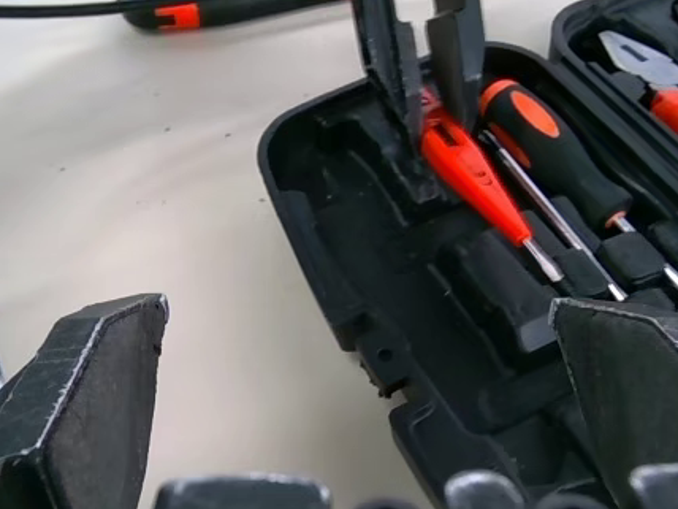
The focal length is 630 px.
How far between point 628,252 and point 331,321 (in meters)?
0.111

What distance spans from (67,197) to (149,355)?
0.217 metres

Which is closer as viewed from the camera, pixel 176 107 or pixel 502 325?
pixel 502 325

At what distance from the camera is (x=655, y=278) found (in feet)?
0.740

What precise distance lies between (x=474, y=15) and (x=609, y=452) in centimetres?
19.2

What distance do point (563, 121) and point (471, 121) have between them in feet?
0.151

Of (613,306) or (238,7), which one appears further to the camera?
(238,7)

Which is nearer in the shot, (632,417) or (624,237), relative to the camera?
(632,417)

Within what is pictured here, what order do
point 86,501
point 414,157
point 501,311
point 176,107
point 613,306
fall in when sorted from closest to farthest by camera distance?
1. point 86,501
2. point 613,306
3. point 501,311
4. point 414,157
5. point 176,107

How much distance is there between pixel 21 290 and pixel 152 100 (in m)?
0.121

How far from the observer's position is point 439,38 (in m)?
0.247

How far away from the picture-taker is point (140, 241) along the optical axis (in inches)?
10.55

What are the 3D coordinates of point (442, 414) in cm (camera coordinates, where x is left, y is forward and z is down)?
(-3.2, 19.2, 4.9)

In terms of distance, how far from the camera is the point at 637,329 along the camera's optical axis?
0.260 feet

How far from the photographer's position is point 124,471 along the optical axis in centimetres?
7.6

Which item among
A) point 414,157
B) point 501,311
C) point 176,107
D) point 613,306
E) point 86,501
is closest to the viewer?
point 86,501

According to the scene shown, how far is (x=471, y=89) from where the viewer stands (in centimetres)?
24.6

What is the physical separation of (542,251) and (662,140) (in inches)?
2.88

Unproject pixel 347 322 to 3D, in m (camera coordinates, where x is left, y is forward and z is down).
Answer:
(-0.003, 0.210, 0.023)

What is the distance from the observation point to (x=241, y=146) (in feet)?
0.986

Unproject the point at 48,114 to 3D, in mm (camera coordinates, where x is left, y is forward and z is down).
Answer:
(148, 319, -71)

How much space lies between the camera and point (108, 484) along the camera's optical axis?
0.070 meters

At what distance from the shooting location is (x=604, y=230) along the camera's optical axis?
9.68 inches
